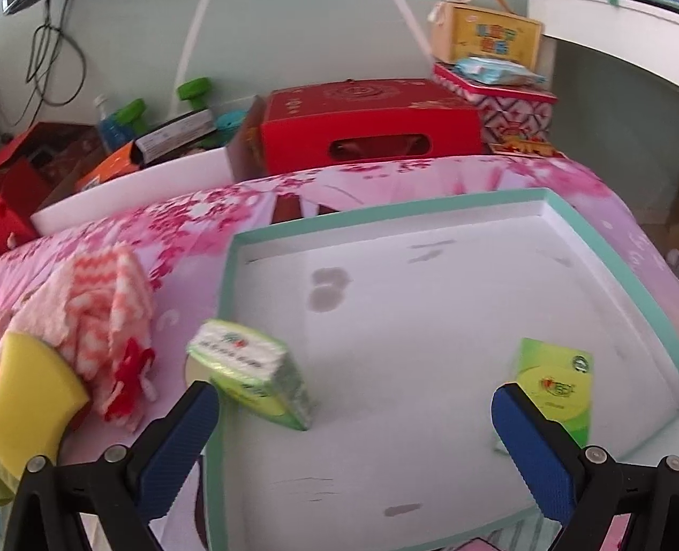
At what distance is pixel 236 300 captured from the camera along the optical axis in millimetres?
232

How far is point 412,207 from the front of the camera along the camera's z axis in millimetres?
263

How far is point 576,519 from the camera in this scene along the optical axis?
3.8cm

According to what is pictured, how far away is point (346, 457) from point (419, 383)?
0.196 feet

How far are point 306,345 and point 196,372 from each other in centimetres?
7.9

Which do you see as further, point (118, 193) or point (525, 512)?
point (118, 193)

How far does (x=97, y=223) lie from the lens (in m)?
0.372

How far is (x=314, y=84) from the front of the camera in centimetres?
61.0

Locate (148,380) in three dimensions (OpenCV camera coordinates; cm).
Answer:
(-13.6, 7.2, 19.6)

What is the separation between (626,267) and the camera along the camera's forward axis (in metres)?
0.180

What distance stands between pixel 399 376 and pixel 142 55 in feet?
2.529

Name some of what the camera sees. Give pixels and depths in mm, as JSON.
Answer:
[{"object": "tray", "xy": [579, 271], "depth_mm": 220}]

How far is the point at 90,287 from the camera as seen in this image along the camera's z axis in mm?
205

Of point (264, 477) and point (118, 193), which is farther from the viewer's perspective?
point (118, 193)

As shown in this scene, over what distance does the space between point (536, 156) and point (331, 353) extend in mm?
514

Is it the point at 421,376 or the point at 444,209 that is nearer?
the point at 421,376

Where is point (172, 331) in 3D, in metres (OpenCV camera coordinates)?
(-0.129, 0.042, 0.229)

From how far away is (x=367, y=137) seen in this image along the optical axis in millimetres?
443
